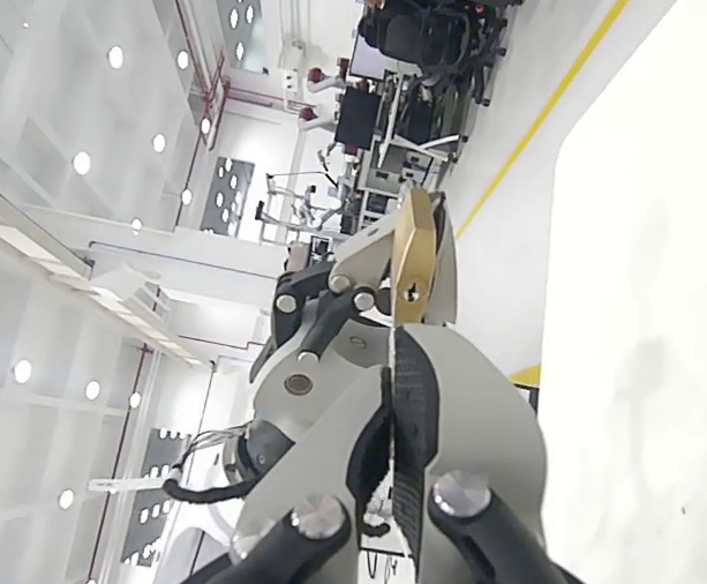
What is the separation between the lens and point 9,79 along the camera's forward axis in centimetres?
484.6

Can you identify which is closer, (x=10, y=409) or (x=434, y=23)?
(x=434, y=23)

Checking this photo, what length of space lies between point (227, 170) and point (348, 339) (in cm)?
696.9

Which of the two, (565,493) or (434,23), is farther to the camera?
(434,23)

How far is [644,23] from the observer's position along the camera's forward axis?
197.5 centimetres

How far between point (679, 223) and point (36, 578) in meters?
6.950

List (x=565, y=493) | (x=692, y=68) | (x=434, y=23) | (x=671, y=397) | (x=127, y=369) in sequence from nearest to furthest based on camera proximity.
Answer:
(x=671, y=397) → (x=692, y=68) → (x=565, y=493) → (x=434, y=23) → (x=127, y=369)

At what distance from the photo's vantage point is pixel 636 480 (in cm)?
33.0

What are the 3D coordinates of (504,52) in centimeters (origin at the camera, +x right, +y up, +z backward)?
(107.7, 166.3, -400.0)

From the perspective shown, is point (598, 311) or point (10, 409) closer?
point (598, 311)

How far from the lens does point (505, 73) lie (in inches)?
152.39

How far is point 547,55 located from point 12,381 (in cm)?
524.3

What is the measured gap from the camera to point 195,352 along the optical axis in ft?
22.631

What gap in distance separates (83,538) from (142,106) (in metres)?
5.160

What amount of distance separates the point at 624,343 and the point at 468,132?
178.14 inches

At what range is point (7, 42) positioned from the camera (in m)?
4.850

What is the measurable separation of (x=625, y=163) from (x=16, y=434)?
20.228 feet

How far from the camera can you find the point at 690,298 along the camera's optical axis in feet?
1.041

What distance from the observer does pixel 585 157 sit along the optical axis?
0.501 metres

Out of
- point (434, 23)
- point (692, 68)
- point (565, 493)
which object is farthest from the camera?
point (434, 23)

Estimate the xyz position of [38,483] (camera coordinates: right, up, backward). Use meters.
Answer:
(-3.315, -1.988, -5.597)

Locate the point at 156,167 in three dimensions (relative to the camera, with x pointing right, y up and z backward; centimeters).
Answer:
(-240.2, 155.9, -709.6)

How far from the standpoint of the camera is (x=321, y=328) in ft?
0.710
